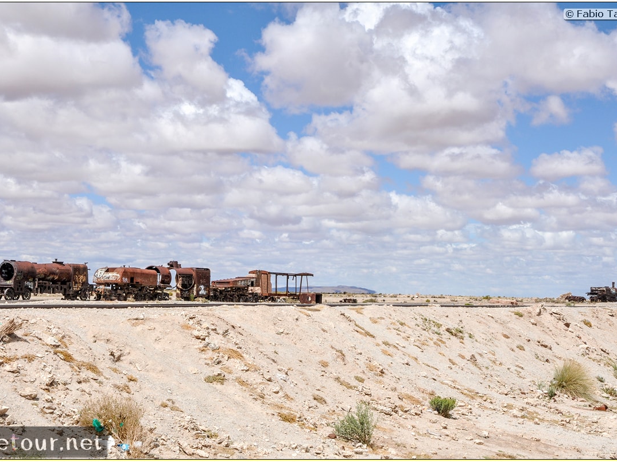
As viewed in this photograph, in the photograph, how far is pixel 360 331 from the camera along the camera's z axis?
1261 inches

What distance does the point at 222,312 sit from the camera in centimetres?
2745

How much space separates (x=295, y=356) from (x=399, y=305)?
23288mm

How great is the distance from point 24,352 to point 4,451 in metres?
4.38

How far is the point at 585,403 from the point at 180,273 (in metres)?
36.8

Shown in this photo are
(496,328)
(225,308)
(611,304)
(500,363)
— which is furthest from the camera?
(611,304)

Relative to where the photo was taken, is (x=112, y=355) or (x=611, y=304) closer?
(x=112, y=355)

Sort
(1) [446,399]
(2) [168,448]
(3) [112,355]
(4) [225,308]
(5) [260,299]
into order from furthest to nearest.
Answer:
(5) [260,299]
(4) [225,308]
(1) [446,399]
(3) [112,355]
(2) [168,448]

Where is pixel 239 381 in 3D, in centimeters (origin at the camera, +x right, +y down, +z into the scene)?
(-243, 529, 2056)

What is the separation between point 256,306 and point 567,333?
97.3 feet

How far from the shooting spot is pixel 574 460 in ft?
56.0

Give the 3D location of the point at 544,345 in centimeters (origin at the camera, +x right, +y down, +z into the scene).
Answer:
(1751, 849, 4344)

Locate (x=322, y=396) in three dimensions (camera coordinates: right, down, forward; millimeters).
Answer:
(543, 6300, 22217)

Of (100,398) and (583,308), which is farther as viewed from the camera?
(583,308)

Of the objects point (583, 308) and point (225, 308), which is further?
point (583, 308)

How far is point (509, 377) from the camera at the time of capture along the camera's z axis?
111 ft

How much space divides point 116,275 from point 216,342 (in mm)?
27423

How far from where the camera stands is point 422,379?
2794cm

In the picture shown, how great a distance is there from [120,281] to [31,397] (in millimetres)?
33224

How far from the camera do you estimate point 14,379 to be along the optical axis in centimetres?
1544

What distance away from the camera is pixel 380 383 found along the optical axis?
2564 centimetres

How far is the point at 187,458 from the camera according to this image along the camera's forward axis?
14873 mm

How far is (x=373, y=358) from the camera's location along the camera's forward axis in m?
28.5
